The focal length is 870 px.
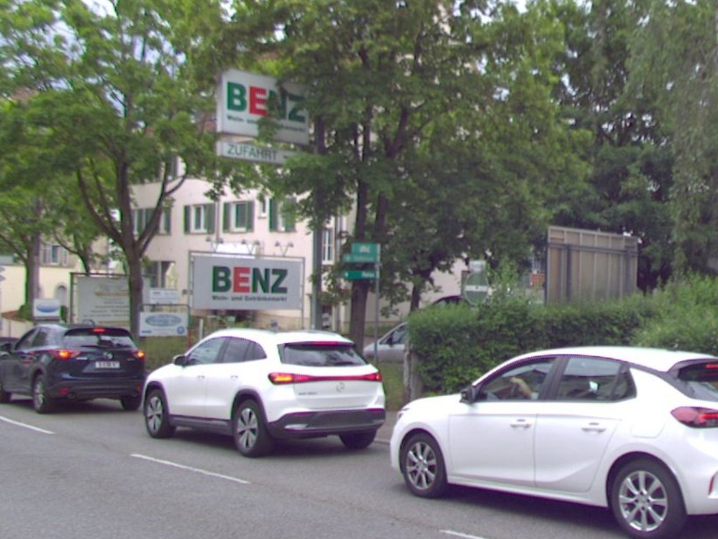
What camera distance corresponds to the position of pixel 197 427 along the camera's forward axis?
12337 mm

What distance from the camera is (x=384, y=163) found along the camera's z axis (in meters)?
18.6

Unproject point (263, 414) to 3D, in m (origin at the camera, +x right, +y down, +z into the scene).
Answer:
(-1.11, 1.70, 10.78)

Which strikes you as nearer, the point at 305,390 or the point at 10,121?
the point at 305,390

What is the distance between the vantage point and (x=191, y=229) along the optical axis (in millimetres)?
48097

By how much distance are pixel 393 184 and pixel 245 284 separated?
55.5 ft

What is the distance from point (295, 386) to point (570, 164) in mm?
11620

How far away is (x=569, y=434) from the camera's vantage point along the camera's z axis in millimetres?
6727

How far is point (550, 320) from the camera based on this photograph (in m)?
17.2

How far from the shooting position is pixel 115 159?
1058 inches

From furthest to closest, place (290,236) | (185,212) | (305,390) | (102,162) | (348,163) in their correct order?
(185,212)
(290,236)
(102,162)
(348,163)
(305,390)

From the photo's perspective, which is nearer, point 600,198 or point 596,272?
point 596,272

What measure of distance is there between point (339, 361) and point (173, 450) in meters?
2.51

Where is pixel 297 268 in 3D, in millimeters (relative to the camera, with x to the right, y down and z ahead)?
(-2332, -16, 35581)

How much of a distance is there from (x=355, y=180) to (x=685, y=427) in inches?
547

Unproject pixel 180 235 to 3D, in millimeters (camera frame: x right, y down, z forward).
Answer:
(-9250, -1734, 48779)

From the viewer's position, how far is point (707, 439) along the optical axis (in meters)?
5.92

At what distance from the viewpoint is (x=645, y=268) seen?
84.6ft

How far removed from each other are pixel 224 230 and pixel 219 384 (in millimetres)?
33947

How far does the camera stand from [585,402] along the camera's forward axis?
671 cm

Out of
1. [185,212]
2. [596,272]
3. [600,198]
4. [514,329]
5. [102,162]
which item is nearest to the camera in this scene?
[514,329]

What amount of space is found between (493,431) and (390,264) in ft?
37.6

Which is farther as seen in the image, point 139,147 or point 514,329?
point 139,147
